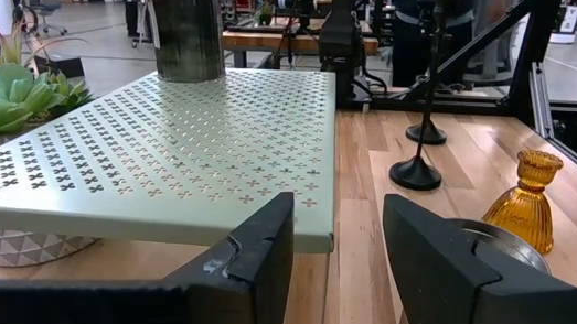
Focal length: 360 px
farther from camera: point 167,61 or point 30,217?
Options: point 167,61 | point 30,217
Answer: point 167,61
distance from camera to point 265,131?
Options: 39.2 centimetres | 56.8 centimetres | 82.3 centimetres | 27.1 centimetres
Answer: 27.1 centimetres
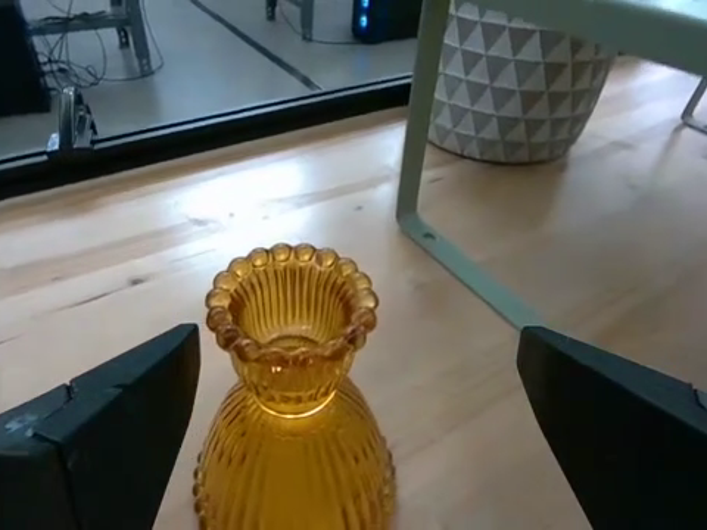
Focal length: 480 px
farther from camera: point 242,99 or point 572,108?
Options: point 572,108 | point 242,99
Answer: point 242,99
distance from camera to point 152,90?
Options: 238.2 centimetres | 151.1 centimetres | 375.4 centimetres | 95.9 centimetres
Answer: 238.2 centimetres
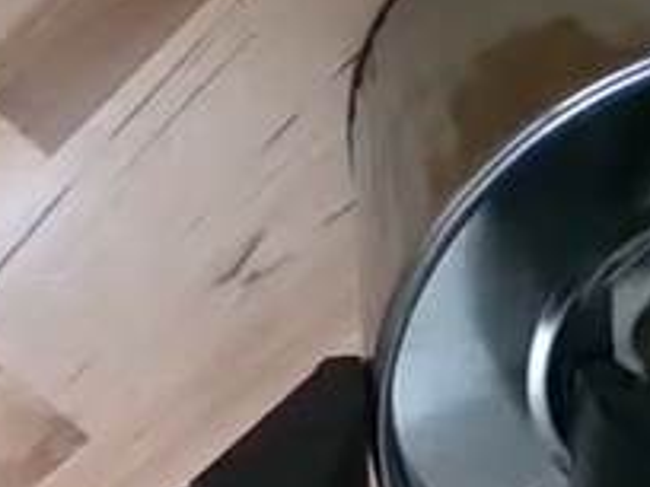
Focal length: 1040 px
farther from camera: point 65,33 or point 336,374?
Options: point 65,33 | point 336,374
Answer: point 65,33
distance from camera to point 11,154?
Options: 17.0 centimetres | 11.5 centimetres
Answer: 17.0 centimetres
